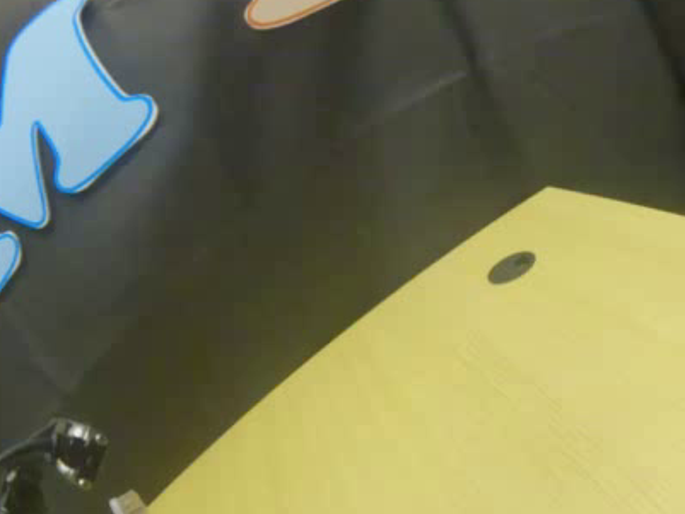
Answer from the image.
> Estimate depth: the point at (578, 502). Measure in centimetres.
26.5 cm
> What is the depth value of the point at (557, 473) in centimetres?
29.6 cm
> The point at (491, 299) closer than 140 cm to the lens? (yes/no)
Yes
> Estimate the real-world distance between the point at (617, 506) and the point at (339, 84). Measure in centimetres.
61.6 cm
